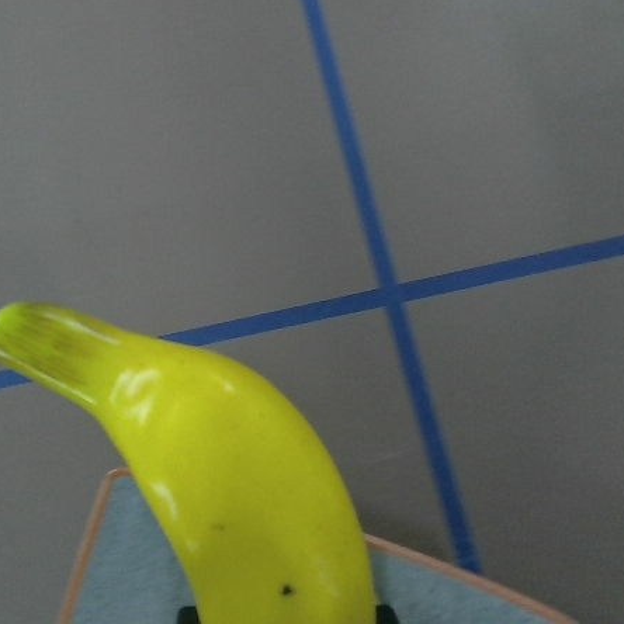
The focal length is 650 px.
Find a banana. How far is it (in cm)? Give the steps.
Pixel: (242, 486)
Opposite edges: (147, 498), (278, 393)
Size in pixels = √((278 − 147)² + (498 − 393)²) = 168 px
True size ≈ 3.7 cm
Distance = focal length × true size ÷ size in pixels = 650 × 3.7 ÷ 168 = 14.3 cm
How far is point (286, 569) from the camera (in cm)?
13.2
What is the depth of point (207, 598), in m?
0.135
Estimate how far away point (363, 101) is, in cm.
35.3
